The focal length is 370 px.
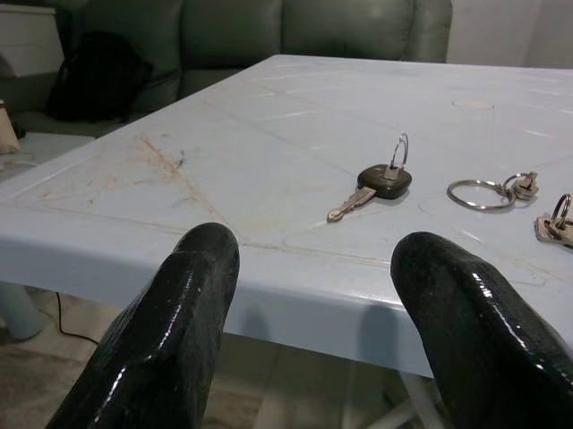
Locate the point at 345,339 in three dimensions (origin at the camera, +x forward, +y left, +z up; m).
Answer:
(0.188, -0.028, -0.064)

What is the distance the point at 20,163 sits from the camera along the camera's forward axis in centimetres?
104.6

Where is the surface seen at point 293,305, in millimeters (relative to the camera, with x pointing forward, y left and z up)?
(190, -1, -47)

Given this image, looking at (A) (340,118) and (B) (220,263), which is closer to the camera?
(B) (220,263)

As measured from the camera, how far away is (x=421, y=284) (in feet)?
0.294

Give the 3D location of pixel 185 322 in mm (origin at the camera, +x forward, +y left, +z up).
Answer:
(62, 18, -18)

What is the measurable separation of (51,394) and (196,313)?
1.099 metres

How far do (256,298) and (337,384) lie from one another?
0.833 meters

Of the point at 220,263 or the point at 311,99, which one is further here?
the point at 311,99

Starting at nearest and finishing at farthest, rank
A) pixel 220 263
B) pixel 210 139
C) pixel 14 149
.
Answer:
pixel 220 263 < pixel 210 139 < pixel 14 149

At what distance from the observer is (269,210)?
0.802ft

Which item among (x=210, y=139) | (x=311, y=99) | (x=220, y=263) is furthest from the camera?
(x=311, y=99)

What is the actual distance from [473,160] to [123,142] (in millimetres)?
325

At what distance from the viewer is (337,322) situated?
186 mm

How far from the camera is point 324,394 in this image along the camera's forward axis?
89.7cm

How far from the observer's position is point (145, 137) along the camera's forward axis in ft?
1.236

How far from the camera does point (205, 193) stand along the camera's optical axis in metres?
0.266

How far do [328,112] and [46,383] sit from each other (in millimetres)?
987

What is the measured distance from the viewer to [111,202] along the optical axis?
25.4 cm

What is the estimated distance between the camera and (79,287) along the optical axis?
230 mm

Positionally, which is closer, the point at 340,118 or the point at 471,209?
the point at 471,209

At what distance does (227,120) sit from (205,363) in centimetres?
38.8

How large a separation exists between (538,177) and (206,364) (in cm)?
30.1
